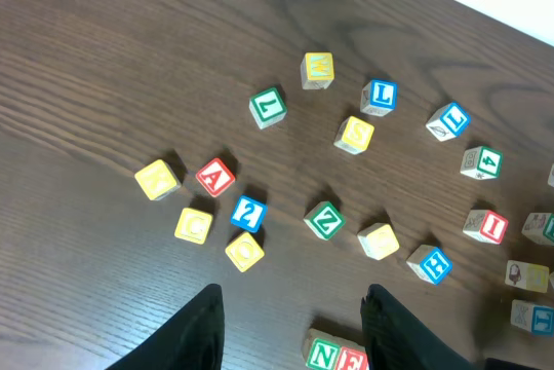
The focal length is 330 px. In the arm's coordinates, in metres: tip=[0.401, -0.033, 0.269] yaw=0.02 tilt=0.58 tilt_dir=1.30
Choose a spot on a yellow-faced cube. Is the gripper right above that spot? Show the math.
Yellow-faced cube: pixel (243, 251)
Where the gripper would land: (244, 242)
Offset right in the picture ≈ 0.000 m
Offset up in the picture ≈ -0.009 m
Picture right, in the arm's axes = (cos(yaw), sin(yaw)) = (cos(0.02), sin(0.02)) = (1.000, 0.020)
Picture up, in the arm's axes = (-sin(yaw), cos(yaw)) = (-0.020, 1.000)
Move = offset right · picture right + offset up · picture up = 0.000 · (1.000, 0.020) + (-0.009) · (-0.020, 1.000) = (0.000, -0.009) m
Target = tip + move = (0.401, -0.033) + (0.000, -0.009) = (0.401, -0.042) m
Length of the move = √(0.000² + (-0.009)²) = 0.009 m
Lined up (within 0.02 m)? 0.009 < 0.02, so yes
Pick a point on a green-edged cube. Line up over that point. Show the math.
Green-edged cube: pixel (266, 103)
Where the gripper would land: (244, 242)
Offset right in the picture ≈ 0.020 m
Offset up in the picture ≈ 0.144 m
Picture right, in the arm's axes = (cos(yaw), sin(yaw)) = (cos(0.02), sin(0.02)) = (1.000, 0.020)
Picture up, in the arm's axes = (-sin(yaw), cos(yaw)) = (-0.020, 1.000)
Move = offset right · picture right + offset up · picture up = 0.020 · (1.000, 0.020) + 0.144 · (-0.020, 1.000) = (0.017, 0.144) m
Target = tip + move = (0.401, -0.033) + (0.017, 0.144) = (0.418, 0.111) m
Length of the move = √(0.017² + 0.144²) = 0.145 m
Lined up already (within 0.02 m)? 0.145 ≥ 0.02, so no
